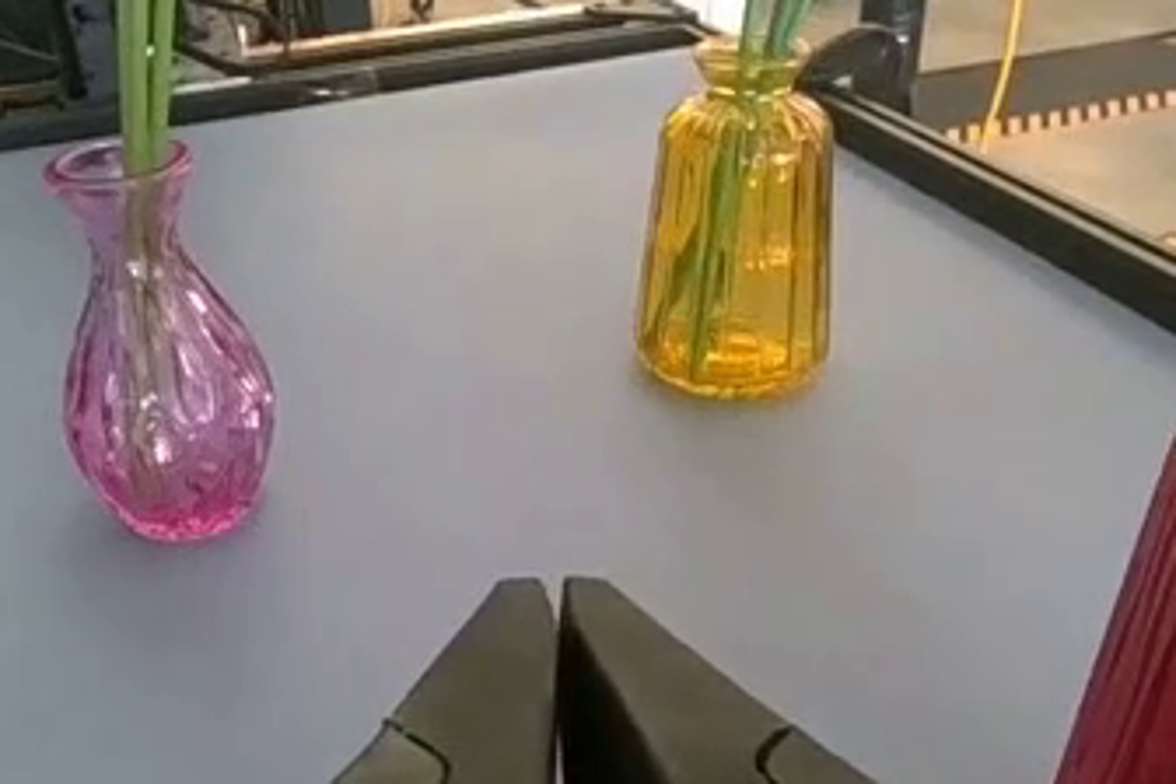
Of the purple vase seen at (166, 397) or the yellow vase seen at (733, 295), which one would someone be wrong to call the one on the left in this photo? Answer: The yellow vase.
Would a robot be mistaken if it reported that the yellow vase seen at (733, 295) appears right of the purple vase seen at (166, 397) in the camera image? Answer: No.
